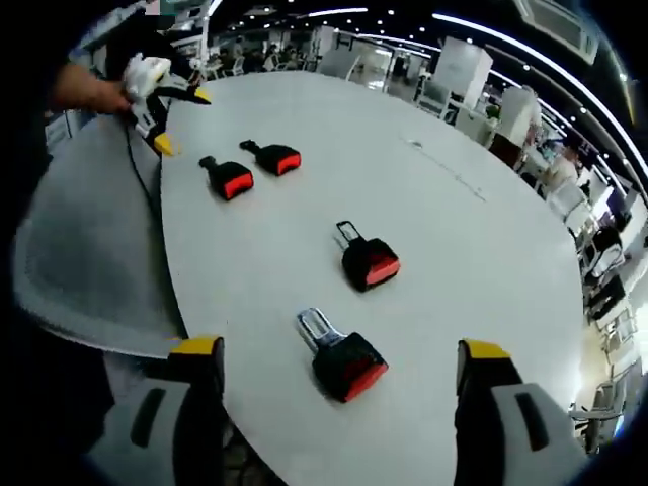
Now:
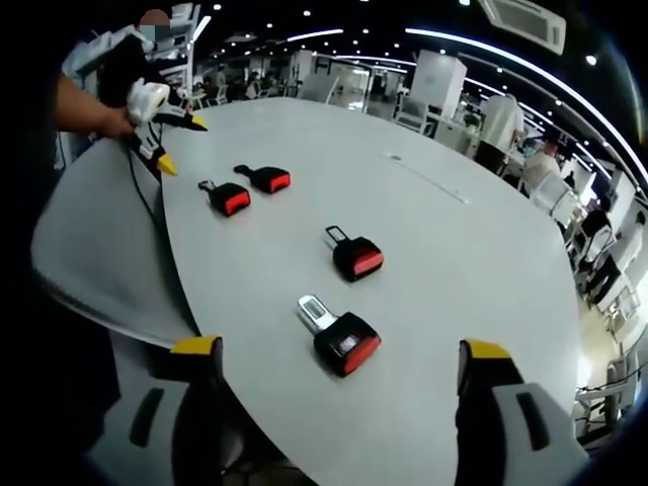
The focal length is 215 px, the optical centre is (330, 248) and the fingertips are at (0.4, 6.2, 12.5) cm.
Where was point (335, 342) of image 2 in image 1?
[337, 365]
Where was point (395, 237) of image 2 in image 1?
[410, 236]
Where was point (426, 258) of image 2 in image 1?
[444, 261]
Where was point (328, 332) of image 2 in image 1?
[330, 353]
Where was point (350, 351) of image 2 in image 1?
[354, 376]
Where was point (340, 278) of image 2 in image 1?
[349, 286]
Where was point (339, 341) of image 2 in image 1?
[342, 364]
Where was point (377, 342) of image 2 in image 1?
[383, 369]
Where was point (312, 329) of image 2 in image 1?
[313, 348]
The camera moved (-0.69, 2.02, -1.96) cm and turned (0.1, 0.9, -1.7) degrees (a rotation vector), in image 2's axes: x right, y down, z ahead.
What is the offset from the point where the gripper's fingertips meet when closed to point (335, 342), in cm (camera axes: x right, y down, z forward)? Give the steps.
Match in image 1: (337, 365)
Lens distortion: too large to triangulate
Estimated depth ≈ 17.3 cm
Right of the camera ≈ 0.4 cm
Down from the camera ≈ 8.1 cm
From the fingertips = (right, down, depth) − fingertips = (0.4, 8.1, 17.3) − (0.4, 6.2, 12.5) = (0.0, 1.9, 4.8) cm
If I closed now, would that point be between the fingertips? no
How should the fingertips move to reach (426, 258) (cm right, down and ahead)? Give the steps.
Match in image 1: (444, 261)
Lens distortion: too large to triangulate
Estimated depth ≈ 29.8 cm
Right of the camera ≈ 14.3 cm
Down from the camera ≈ 1.6 cm
From the fingertips = (right, down, depth) − fingertips = (14.3, 1.6, 29.8) − (0.4, 6.2, 12.5) = (13.9, -4.6, 17.3) cm
If I closed now, would that point be between the fingertips? no
